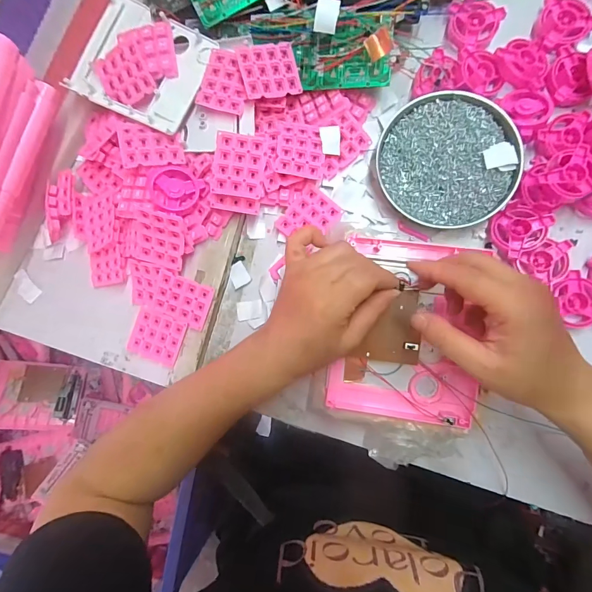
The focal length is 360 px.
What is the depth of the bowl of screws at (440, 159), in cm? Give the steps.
Opposite edges: (374, 159), (524, 159)
Real span ≈ 15.2 cm
Apparent span = 524 − 374 = 150 px
Depth = focal length × real span ÷ apparent span = 360 × 15.2 ÷ 150 = 36.5 cm
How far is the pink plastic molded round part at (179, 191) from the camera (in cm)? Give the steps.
Opposite edges: (149, 187), (203, 186)
Real span ≈ 5.4 cm
Apparent span = √((203 − 149)² + (187 − 186)²) = 54 px
Depth = focal length × real span ÷ apparent span = 360 × 5.4 ÷ 54 = 36.0 cm
